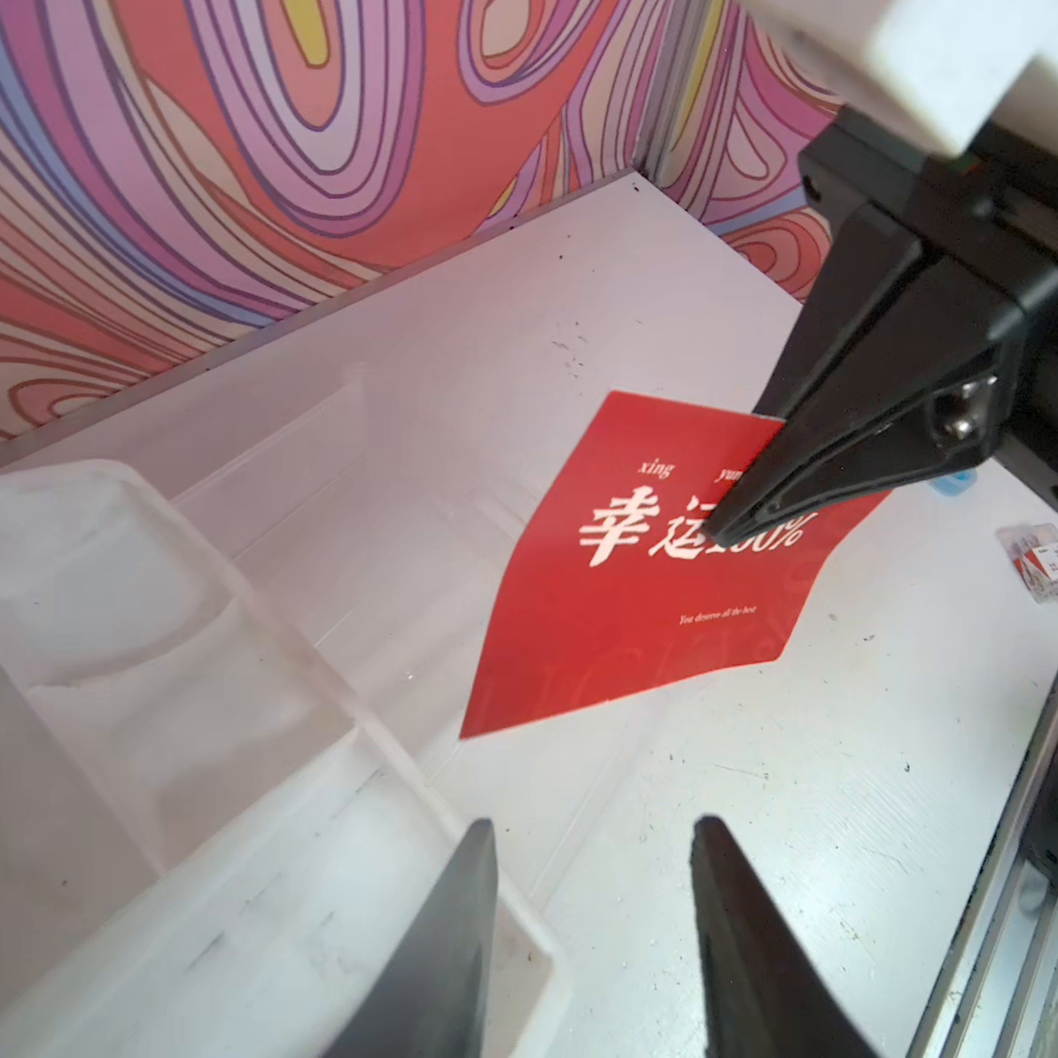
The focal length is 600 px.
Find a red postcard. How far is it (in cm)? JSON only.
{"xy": [631, 605], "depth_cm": 18.0}
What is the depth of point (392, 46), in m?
0.496
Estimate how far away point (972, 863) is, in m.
0.448
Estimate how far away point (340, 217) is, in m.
0.558
